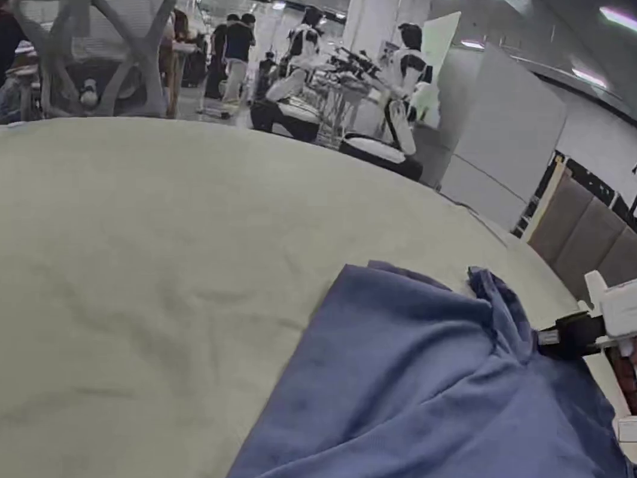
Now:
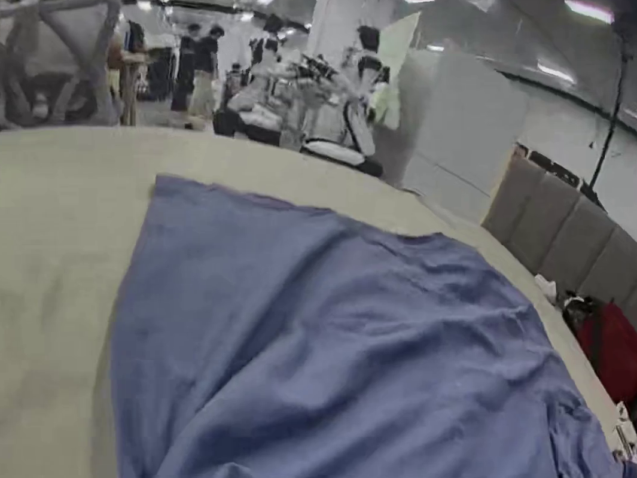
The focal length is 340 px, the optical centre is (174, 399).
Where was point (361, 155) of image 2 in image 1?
[402, 153]
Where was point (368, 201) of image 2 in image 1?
[439, 224]
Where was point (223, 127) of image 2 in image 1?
[262, 118]
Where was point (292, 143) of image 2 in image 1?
[331, 137]
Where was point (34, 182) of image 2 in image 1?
[119, 184]
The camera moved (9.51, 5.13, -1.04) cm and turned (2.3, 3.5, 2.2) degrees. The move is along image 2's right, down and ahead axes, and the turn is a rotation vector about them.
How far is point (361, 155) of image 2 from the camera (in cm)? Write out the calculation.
Same point in image 1: (402, 153)
Lens distortion: too large to triangulate
Depth by eye: about 208.1 cm
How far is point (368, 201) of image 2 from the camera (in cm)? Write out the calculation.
Same point in image 1: (439, 224)
Lens distortion: too large to triangulate
Depth by eye: about 54.4 cm
